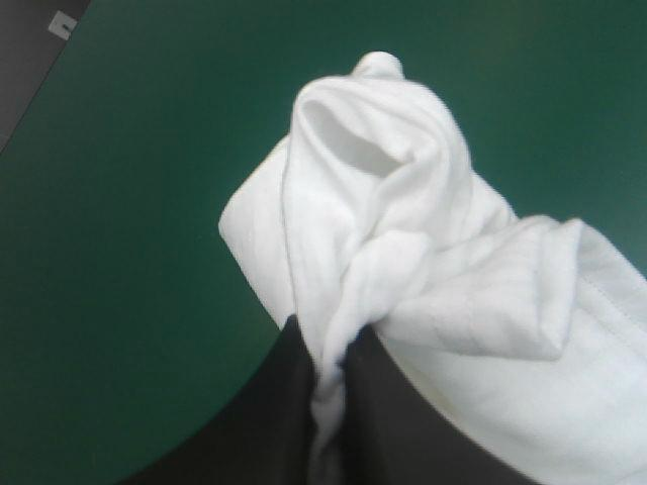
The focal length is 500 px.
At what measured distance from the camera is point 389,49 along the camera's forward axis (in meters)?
0.33

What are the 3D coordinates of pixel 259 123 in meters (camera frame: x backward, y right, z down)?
(-0.377, -0.047, -0.072)

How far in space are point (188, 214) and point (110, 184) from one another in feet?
0.36

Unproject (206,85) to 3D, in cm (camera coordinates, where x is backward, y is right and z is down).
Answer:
(-42.2, -9.7, -11.3)

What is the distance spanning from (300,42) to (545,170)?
0.678ft

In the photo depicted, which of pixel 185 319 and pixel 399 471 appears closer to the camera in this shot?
pixel 399 471

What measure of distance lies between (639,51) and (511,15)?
73 millimetres

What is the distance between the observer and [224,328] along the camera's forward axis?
0.34 metres

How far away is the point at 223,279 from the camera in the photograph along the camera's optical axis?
352 millimetres

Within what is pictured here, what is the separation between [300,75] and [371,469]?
1.104ft

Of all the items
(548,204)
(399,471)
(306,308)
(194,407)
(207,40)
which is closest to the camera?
(399,471)

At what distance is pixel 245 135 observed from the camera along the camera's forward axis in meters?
0.38

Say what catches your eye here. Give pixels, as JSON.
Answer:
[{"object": "T-shirt", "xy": [436, 262]}]

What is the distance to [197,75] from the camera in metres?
0.43

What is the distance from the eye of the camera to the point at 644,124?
0.24m

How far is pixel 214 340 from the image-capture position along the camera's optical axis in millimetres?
340

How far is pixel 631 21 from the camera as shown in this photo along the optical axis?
259 millimetres

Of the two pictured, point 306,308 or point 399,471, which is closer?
point 399,471
